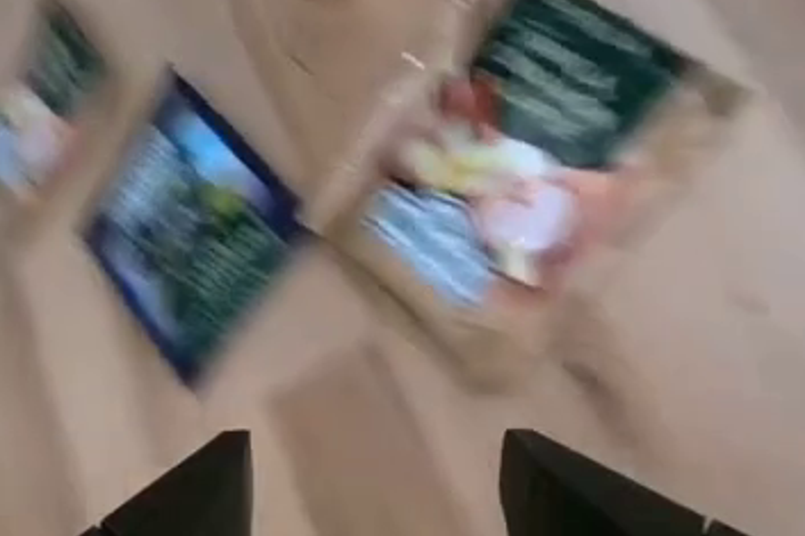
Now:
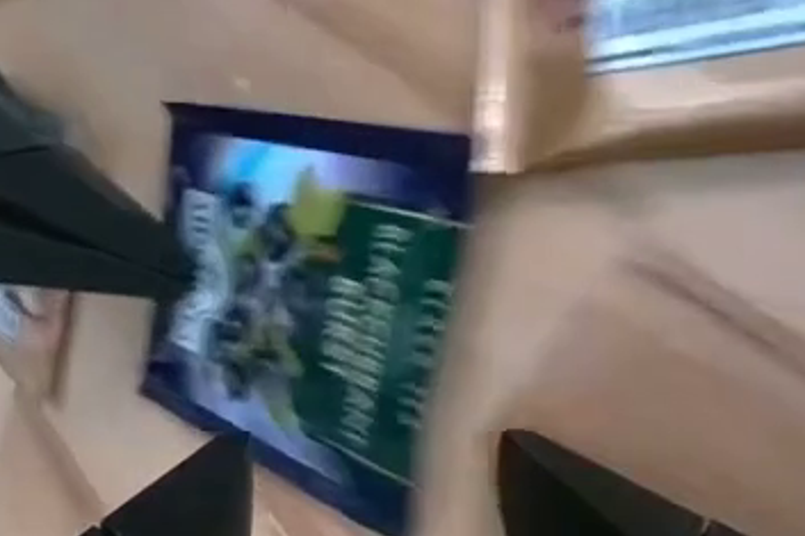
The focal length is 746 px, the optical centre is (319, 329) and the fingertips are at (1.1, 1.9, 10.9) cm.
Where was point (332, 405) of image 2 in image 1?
[186, 305]
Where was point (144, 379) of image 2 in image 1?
[84, 226]
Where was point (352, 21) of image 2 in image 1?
[286, 106]
